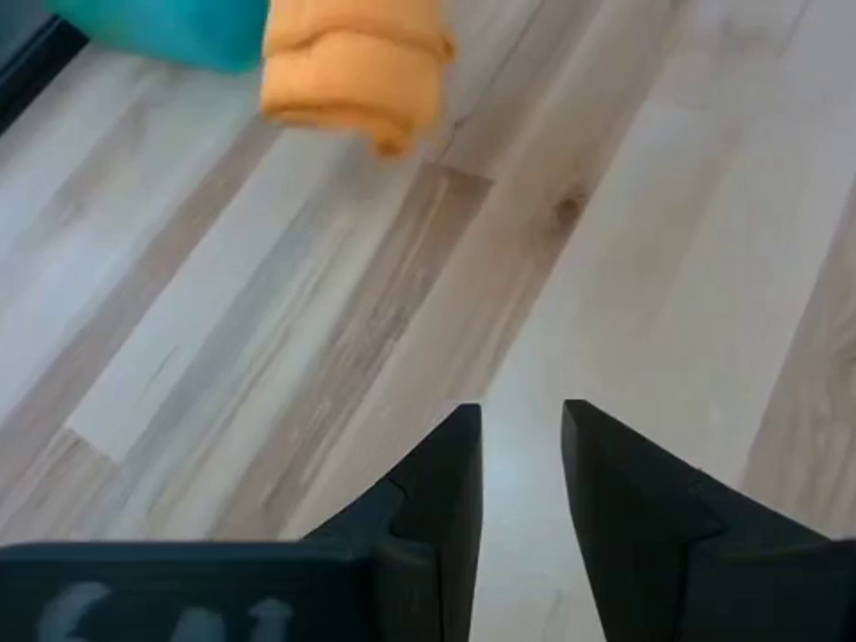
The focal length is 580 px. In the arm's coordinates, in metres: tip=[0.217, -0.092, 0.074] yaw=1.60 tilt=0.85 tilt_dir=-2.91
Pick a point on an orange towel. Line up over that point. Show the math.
Orange towel: pixel (359, 52)
Going straight down, the gripper lands at: (561, 509)
Offset right in the image ≈ -0.054 m
Offset up in the image ≈ 0.149 m
Image right, in the arm's axes = (cos(yaw), sin(yaw)) = (cos(1.60), sin(1.60)) = (-0.029, 1.000)
Image up, in the arm's axes = (-sin(yaw), cos(yaw)) = (-1.000, -0.029)
Move = offset right · image right + offset up · image up = -0.054 · (-0.029, 1.000) + 0.149 · (-1.000, -0.029) = (-0.147, -0.058) m
New position = tip + move = (0.217, -0.092) + (-0.147, -0.058) = (0.070, -0.150) m
Distance to move = √((-0.147)² + (-0.058)²) = 0.158 m
Already lined up (within 0.02 m)? 0.158 ≥ 0.02, so no
